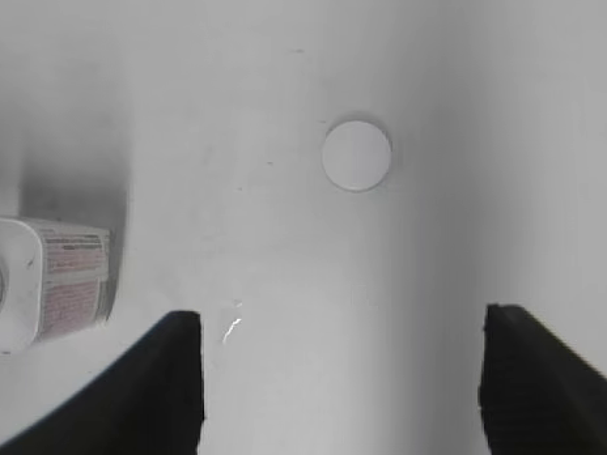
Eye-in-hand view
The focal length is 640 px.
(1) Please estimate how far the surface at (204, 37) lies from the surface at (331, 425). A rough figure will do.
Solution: It's about 0.23 meters.
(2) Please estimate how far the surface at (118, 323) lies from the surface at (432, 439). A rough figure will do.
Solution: It's about 0.18 meters.
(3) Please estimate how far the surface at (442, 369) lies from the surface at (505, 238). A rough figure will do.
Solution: It's about 0.08 meters.
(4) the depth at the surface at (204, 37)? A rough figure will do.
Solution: The surface at (204, 37) sits about 0.36 meters away.
